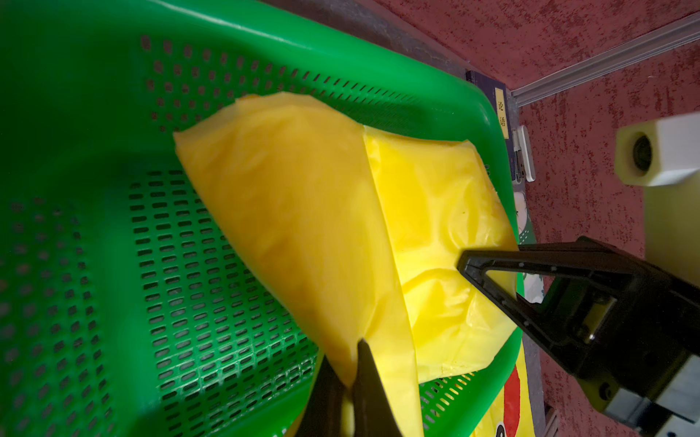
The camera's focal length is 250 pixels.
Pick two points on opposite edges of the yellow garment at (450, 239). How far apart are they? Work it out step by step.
Actual span: about 17.0 cm
Edges: (428, 141), (480, 368)
Apparent span = sqrt((480 - 428)^2 + (368 - 141)^2) = 233 px
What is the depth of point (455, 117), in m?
0.244
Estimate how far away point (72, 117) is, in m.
0.109
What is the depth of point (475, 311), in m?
0.177
